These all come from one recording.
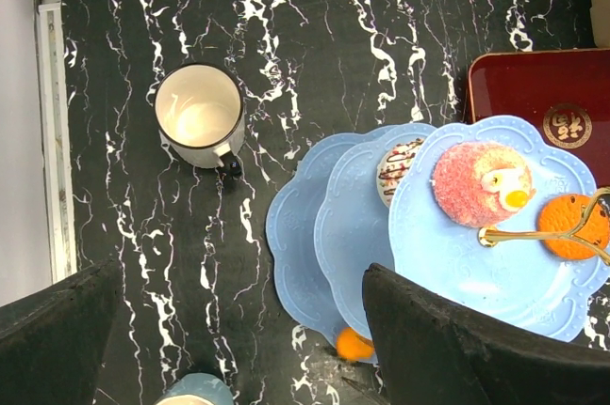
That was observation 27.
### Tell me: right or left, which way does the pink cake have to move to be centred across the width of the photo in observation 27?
left

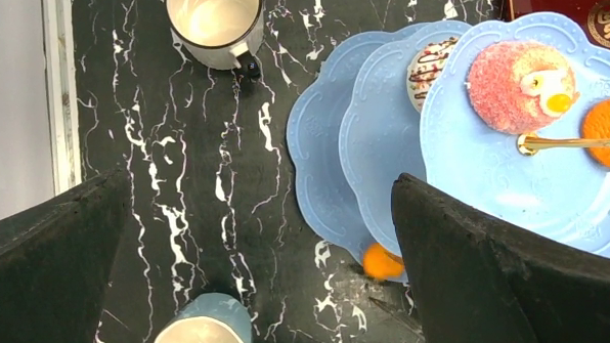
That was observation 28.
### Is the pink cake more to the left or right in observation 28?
right

